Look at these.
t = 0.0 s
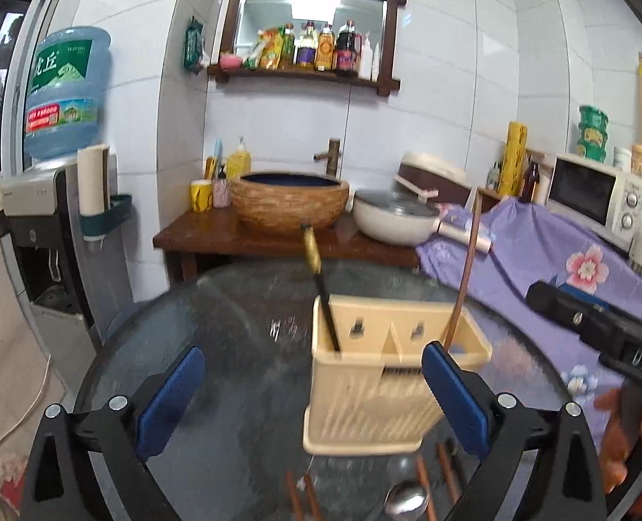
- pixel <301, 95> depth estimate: 960 mm
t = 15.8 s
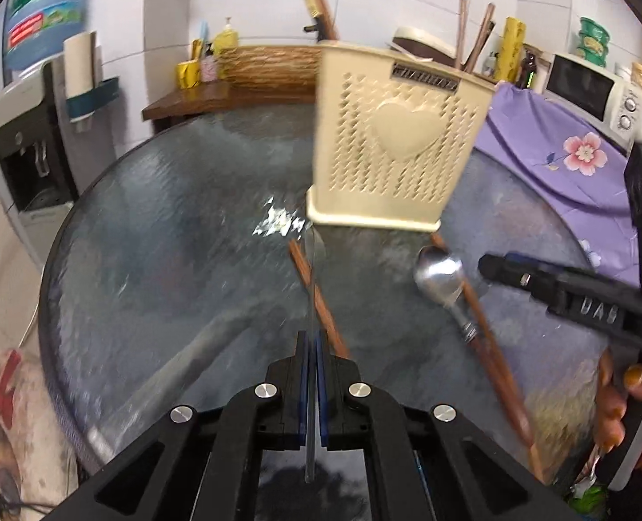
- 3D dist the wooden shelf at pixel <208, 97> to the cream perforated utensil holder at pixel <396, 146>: 672 mm
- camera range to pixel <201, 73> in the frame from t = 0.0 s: 796 mm
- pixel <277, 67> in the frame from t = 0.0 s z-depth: 823 mm
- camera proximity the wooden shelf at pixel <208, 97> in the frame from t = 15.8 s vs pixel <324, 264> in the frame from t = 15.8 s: pixel <324, 264> in the frame from t = 15.8 s
